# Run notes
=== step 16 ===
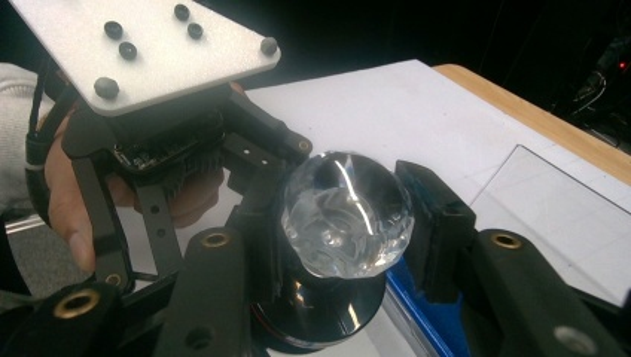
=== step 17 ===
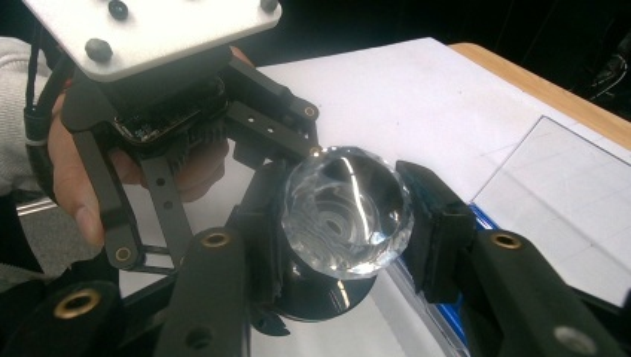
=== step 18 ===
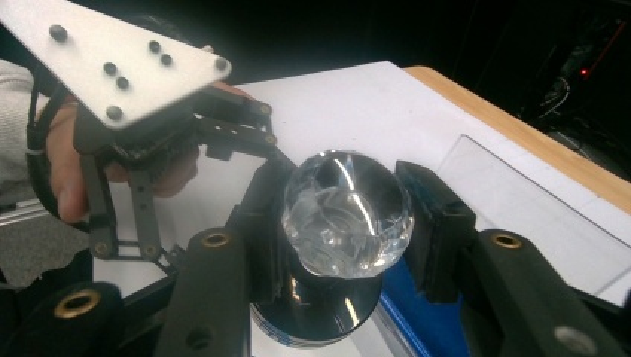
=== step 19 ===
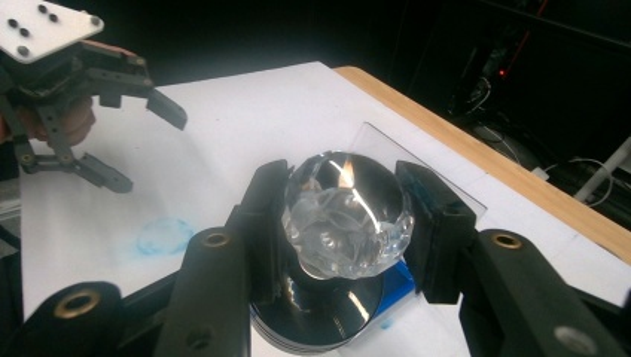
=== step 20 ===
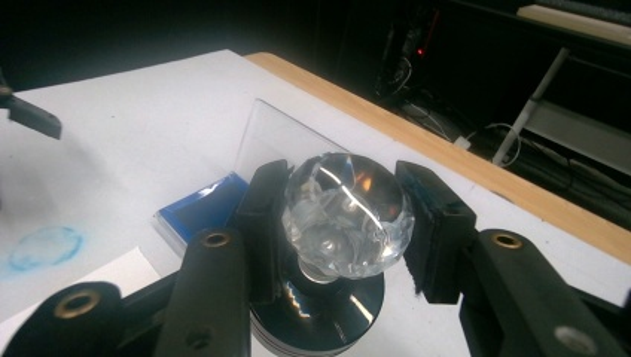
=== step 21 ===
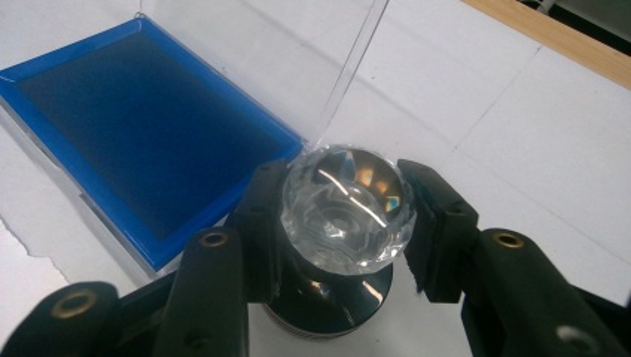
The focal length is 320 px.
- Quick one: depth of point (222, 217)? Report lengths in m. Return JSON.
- {"answer_m": 0.133}
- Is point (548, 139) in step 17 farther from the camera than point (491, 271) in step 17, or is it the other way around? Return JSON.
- {"answer": "point (548, 139) in step 17"}
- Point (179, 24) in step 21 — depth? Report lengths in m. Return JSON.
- {"answer_m": 0.216}
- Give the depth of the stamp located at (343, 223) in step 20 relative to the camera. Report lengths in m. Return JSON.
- {"answer_m": 0.082}
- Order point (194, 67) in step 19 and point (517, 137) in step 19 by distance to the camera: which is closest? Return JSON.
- {"answer": "point (194, 67) in step 19"}
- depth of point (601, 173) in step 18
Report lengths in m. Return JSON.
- {"answer_m": 0.425}
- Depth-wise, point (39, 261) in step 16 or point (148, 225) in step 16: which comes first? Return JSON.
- {"answer": "point (148, 225) in step 16"}
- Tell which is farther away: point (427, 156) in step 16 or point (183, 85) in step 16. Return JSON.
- {"answer": "point (427, 156) in step 16"}
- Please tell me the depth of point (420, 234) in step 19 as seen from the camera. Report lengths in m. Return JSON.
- {"answer_m": 0.083}
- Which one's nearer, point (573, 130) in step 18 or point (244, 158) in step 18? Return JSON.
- {"answer": "point (244, 158) in step 18"}
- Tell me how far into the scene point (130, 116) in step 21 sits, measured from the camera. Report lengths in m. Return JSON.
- {"answer_m": 0.153}
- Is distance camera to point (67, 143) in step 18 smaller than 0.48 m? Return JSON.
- {"answer": true}
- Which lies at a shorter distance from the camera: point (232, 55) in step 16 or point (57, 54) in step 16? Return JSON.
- {"answer": "point (57, 54) in step 16"}
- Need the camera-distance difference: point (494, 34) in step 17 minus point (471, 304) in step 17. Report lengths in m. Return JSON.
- {"answer_m": 1.221}
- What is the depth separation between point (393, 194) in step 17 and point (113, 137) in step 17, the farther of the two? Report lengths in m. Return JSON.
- {"answer_m": 0.048}
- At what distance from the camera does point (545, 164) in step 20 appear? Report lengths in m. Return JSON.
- {"answer_m": 1.682}
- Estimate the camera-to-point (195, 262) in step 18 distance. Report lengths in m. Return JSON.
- {"answer_m": 0.063}
